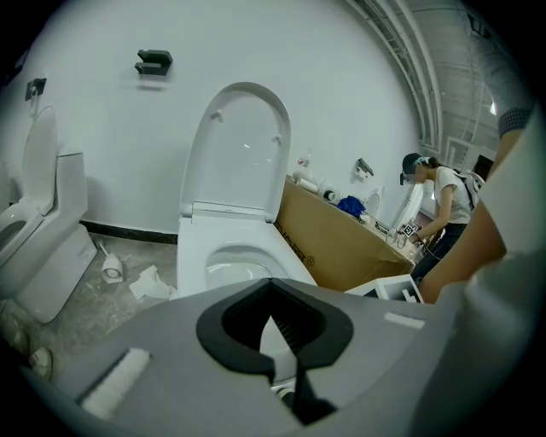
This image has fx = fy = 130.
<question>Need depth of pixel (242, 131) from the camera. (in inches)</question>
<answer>16.7 in</answer>
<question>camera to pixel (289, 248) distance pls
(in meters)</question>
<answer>0.477 m</answer>
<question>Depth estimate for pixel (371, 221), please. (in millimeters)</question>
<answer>487 mm</answer>
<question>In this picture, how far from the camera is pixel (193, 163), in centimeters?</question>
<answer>36.9 cm</answer>
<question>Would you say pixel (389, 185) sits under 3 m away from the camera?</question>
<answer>yep</answer>
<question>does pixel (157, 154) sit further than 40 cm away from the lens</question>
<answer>yep</answer>
